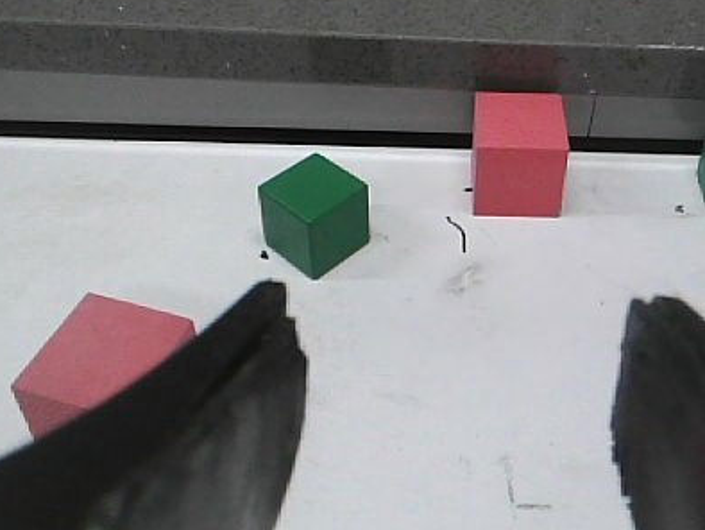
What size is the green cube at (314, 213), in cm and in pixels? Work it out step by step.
Real size: about 7.0 cm
Opposite edges: (271, 244), (360, 181)
Size in the image = sqrt((360 - 271)^2 + (244 - 181)^2) = 109 px
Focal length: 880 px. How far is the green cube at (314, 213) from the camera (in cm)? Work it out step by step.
Depth = focal length * real size / size in the image = 880 * 7.0 / 109 = 56.5 cm
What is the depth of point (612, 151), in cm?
65.4
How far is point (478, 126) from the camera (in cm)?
56.5
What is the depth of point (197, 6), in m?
0.60
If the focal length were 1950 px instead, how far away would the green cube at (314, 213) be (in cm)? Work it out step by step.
Depth = focal length * real size / size in the image = 1950 * 7.0 / 109 = 125.2 cm
